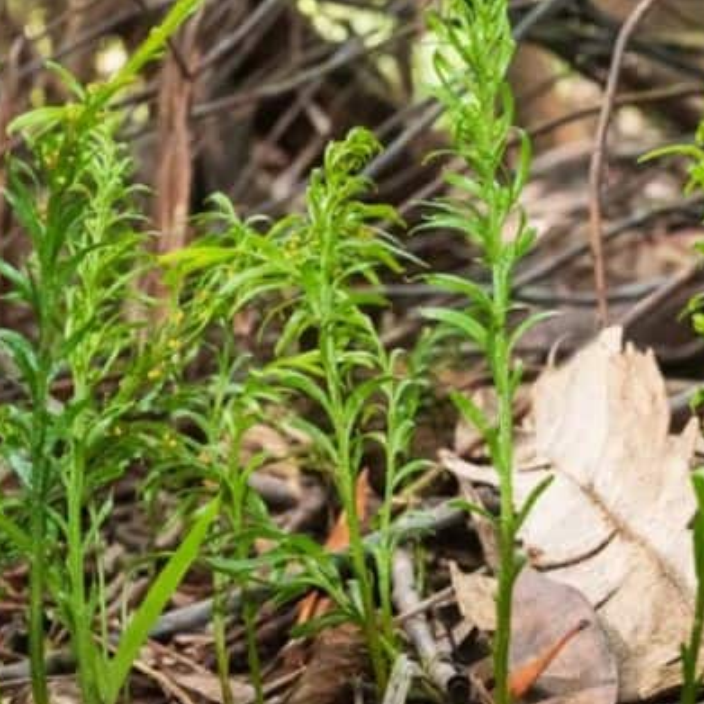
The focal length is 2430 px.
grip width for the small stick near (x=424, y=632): 7 millimetres.
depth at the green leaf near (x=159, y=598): 638 millimetres.
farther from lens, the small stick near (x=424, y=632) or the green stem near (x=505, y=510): The small stick.
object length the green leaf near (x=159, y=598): 59 millimetres.
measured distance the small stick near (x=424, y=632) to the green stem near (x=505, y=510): 116 millimetres.
